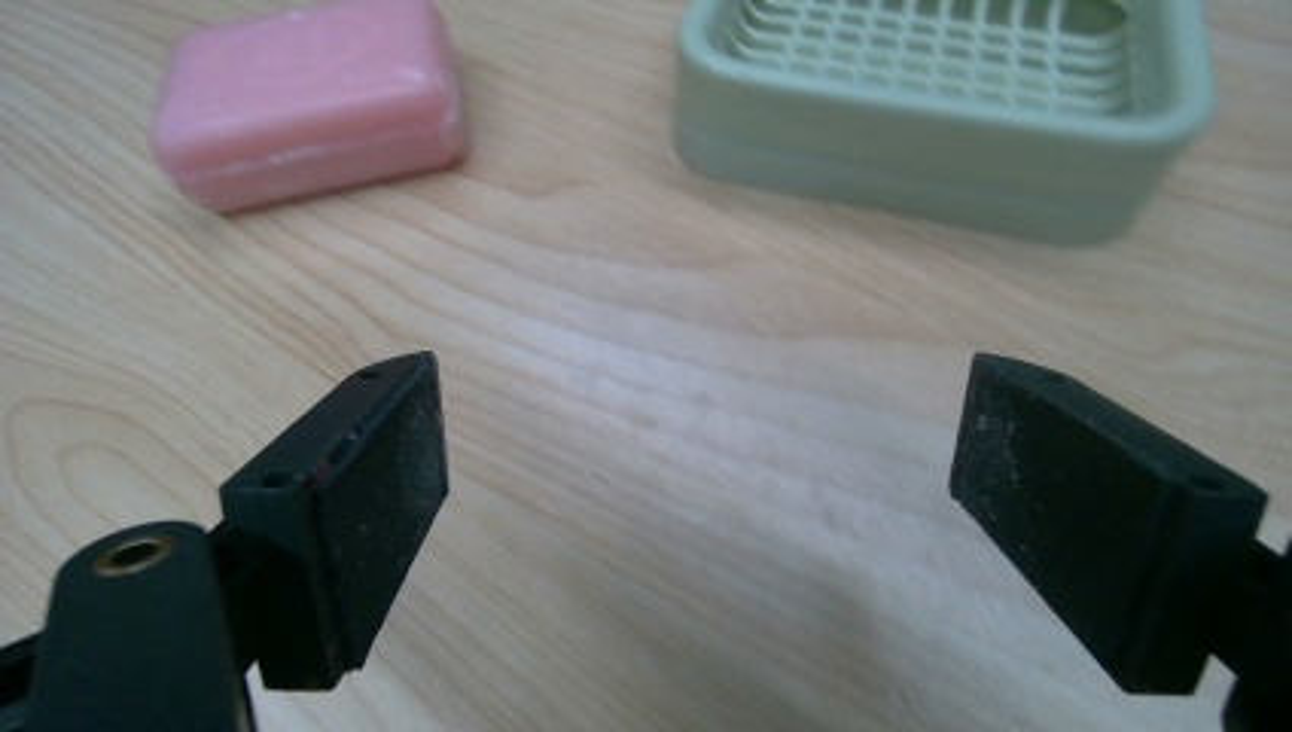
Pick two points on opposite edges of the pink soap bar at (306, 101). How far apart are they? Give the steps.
True span ≈ 7.5 cm
Edges: (153, 133), (451, 71)
Span in the image = sqrt((451 - 153)^2 + (133 - 71)^2) = 304 px
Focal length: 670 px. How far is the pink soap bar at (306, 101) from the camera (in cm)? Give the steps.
Depth = focal length * true span / span in the image = 670 * 7.5 / 304 = 16.5 cm
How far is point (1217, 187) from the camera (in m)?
0.172
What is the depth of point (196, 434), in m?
0.151
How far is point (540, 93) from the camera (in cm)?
20.5
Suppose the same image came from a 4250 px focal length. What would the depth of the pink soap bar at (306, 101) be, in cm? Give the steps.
Depth = focal length * true span / span in the image = 4250 * 7.5 / 304 = 104.9 cm
